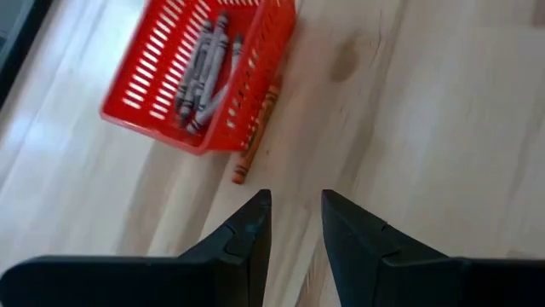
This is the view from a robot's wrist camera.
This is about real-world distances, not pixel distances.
[request] distance from the spot at [98, 78] to the spot at [283, 159]? No need to be exact. Say it as you would aloud.
[reply] Ten inches.
[request] Ranking the spot at [283, 159] and the spot at [72, 151] by distance from the camera, which comes out farther?
[reply] The spot at [72, 151].
[request] How far away does the spot at [98, 78] sit from the point where this was shot? No need to be exact. Say it as you would aloud.
[reply] Thirteen inches.
[request] Order the spot at [54, 227] and the spot at [398, 193] by distance to the camera: which is closest?
[reply] The spot at [398, 193].
[request] Report the depth value at the spot at [510, 44]. No need to be exact. Say it as you would aloud.
[reply] Six inches.
[request] Camera-to-spot at [496, 242] range? No need to be exact. Say it as you would aloud.
[reply] Six inches.
[request] In three-dimensional space, how far apart are the spot at [496, 242] and the spot at [398, 193]? No need to be exact. Say it as you would aloud.
[reply] Two inches.
